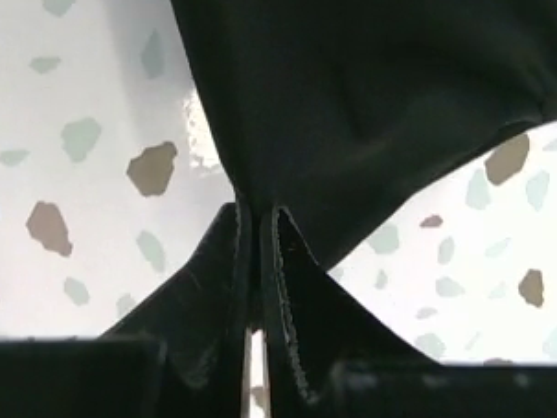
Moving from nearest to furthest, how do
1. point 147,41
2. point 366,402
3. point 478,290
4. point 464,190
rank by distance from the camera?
point 366,402 → point 147,41 → point 464,190 → point 478,290

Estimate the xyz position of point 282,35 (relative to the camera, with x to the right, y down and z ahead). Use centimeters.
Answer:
(0.1, -5.2, 21.6)

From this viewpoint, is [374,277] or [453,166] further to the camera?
[374,277]

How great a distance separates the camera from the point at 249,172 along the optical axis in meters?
0.232

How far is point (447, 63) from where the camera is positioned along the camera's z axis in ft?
0.756

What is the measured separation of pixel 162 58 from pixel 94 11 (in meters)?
0.024

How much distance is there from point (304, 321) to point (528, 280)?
0.225m

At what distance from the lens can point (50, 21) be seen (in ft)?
0.666

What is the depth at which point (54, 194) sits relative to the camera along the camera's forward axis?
0.228 meters

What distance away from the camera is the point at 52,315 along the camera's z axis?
0.813ft

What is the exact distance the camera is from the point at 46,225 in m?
0.232

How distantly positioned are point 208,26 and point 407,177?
87 mm

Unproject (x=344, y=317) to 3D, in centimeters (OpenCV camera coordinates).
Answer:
(0.8, 1.3, 9.2)

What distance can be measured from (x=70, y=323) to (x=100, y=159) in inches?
2.43

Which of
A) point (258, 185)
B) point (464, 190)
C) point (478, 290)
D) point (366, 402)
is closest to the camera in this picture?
point (366, 402)

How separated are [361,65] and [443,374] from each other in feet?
0.655

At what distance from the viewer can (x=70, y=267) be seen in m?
0.241

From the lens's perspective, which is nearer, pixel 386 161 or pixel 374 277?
pixel 386 161

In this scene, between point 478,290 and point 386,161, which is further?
point 478,290

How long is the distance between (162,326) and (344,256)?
17.8 cm

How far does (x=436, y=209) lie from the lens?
0.266 meters

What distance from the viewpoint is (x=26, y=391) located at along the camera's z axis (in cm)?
3.4

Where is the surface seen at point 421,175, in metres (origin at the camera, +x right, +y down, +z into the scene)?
(0.049, -0.012, 0.249)
